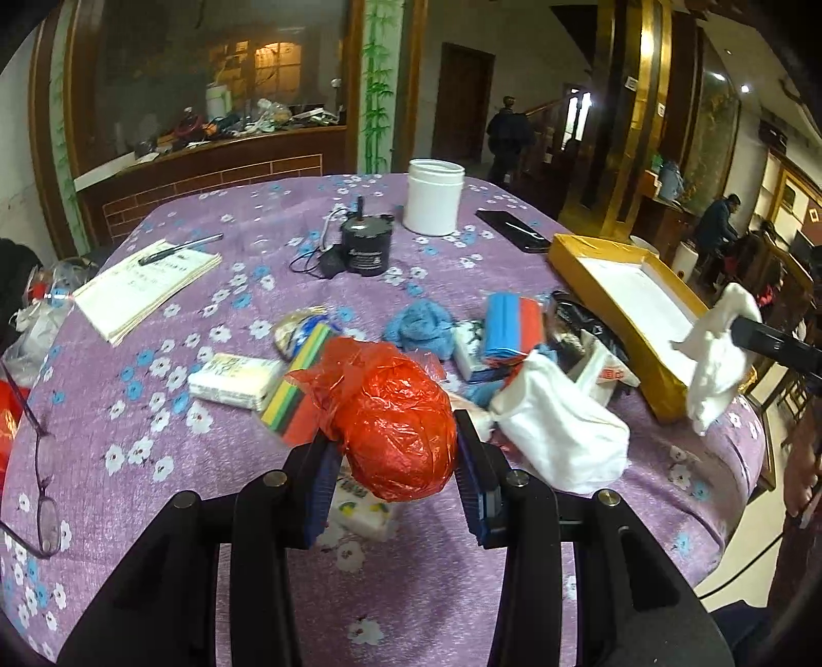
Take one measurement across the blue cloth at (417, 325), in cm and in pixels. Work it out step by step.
Real size ≈ 5.2 cm
Edges: (392, 319), (452, 334)
Size in pixels = √((452 - 392)² + (334 - 319)²) = 62 px
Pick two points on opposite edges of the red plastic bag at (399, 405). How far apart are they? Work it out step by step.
Real size ≈ 3.9 cm
Edges: (340, 445), (435, 382)
Size in pixels = √((435 - 340)² + (445 - 382)²) = 114 px
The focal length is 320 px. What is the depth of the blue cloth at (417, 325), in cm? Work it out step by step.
Depth = focal length · real size / size in pixels = 320 · 5.2 / 62 = 26.8 cm
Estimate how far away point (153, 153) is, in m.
0.84
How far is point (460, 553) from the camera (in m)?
0.15
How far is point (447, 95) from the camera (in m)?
3.80
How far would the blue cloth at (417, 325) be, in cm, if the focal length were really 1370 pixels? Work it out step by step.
Depth = focal length · real size / size in pixels = 1370 · 5.2 / 62 = 114.9 cm
